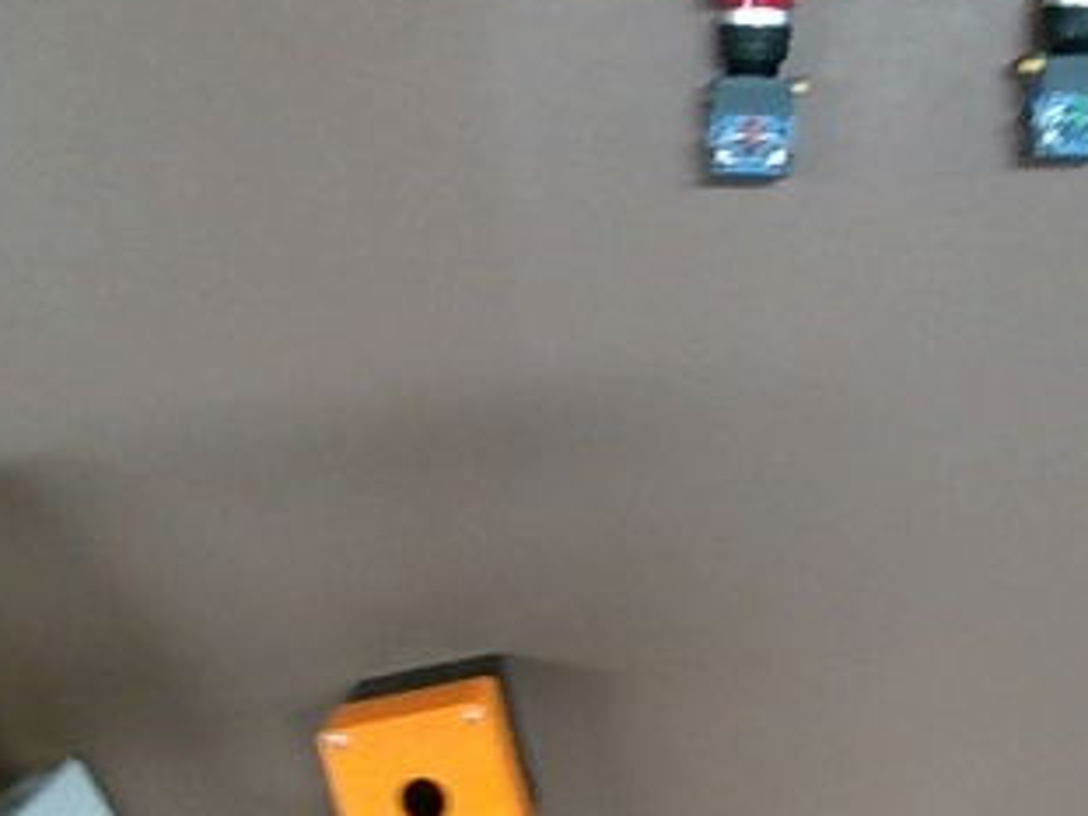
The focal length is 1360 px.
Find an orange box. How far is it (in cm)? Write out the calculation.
Position in the image: (421, 751)
Edges: (334, 801), (518, 758)
Span in pixels = sqrt((518 - 334)^2 + (801 - 758)^2) = 189 px
True span: about 8.1 cm
Distance from the camera = focal length * true span / span in pixels = 1360 * 8.1 / 189 = 58.3 cm
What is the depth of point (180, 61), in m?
0.572
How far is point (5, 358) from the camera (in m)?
0.603
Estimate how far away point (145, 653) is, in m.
0.630
